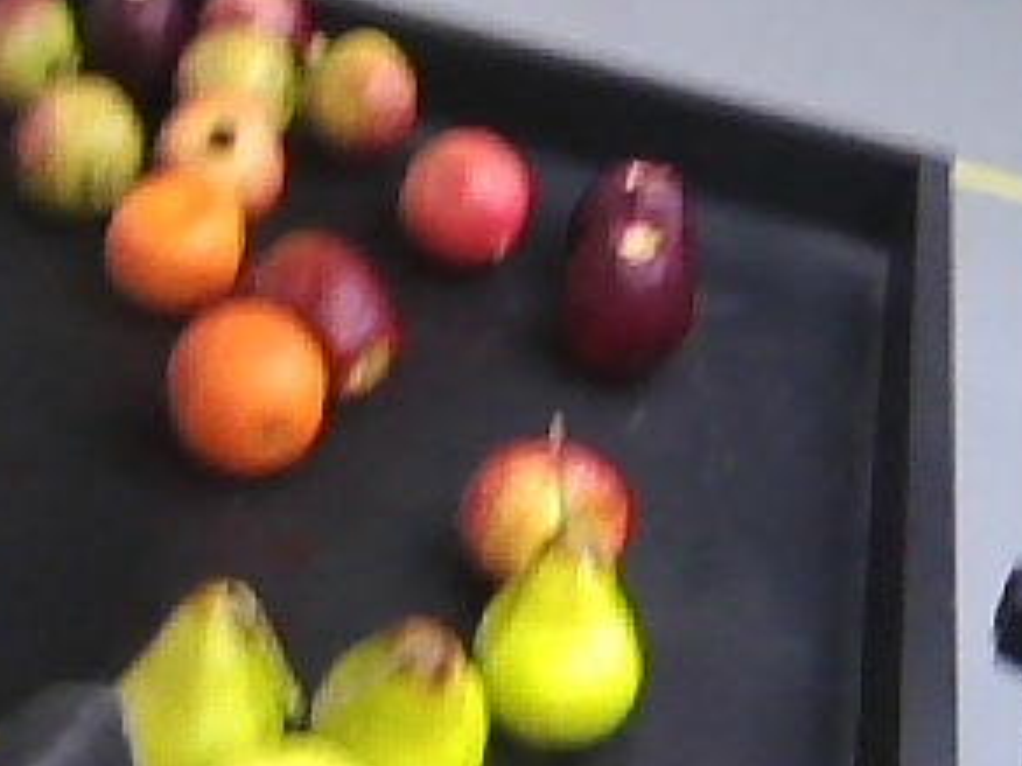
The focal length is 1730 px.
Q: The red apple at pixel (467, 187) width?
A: That'd be about 3.1 in.
